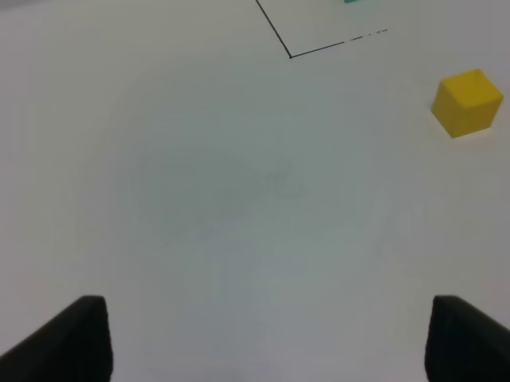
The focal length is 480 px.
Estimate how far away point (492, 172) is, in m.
0.411
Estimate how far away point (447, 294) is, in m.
0.345
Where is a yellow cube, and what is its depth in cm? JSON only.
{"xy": [468, 103], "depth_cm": 41.4}
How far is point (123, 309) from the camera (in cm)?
34.7
